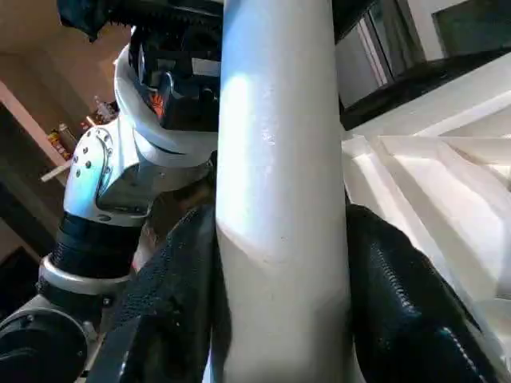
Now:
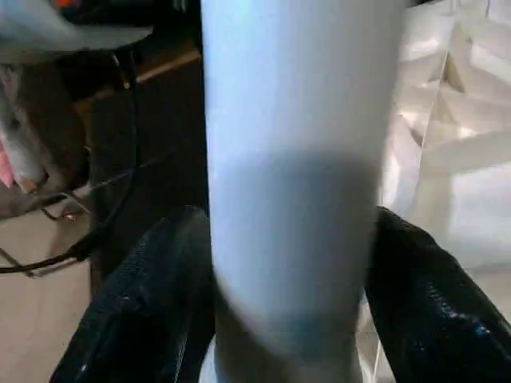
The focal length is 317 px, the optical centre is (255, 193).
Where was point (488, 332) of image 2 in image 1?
on the gripper
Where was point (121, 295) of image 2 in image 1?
on the gripper
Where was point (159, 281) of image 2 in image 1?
on the gripper
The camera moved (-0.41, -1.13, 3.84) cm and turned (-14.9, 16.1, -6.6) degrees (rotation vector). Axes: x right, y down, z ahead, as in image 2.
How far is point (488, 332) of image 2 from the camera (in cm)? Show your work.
Match in image 1: it moves with the camera, so can't triangulate
Depth by eye ≈ 5.3 cm
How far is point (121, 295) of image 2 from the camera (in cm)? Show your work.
Match in image 1: it moves with the camera, so can't triangulate
Depth by eye ≈ 6.0 cm
